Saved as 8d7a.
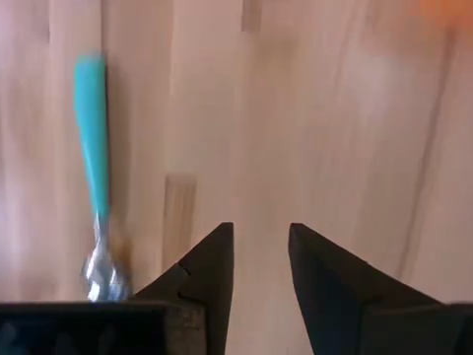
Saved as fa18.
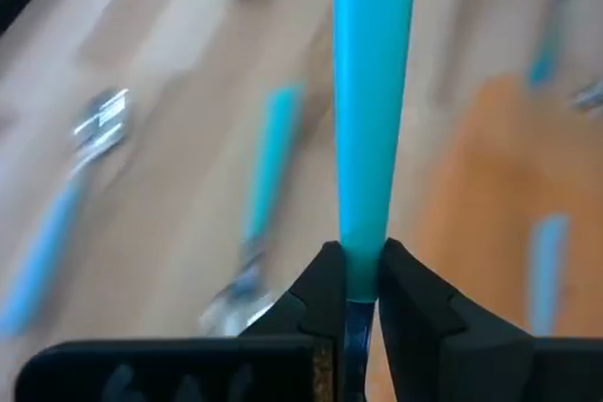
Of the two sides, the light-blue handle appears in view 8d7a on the left.
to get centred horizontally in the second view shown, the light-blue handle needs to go right.
